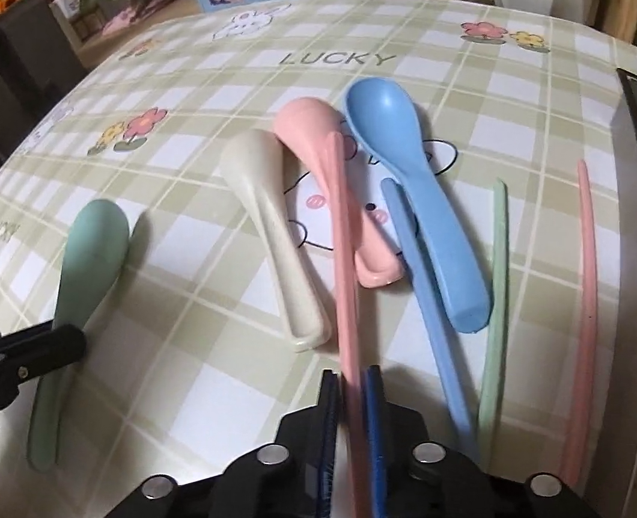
Checking the spot at (360, 501) against the spot at (172, 271), the one with less depth is the spot at (360, 501).
The spot at (376, 67) appears at a camera distance of 24.1 cm.
Going straight from the spot at (360, 501) to the spot at (225, 141) covers 20.9 cm.
Comparing the spot at (542, 272) with the spot at (225, 141), the nearer to the camera is the spot at (542, 272).
The depth at the spot at (67, 325) is 15.1 cm.
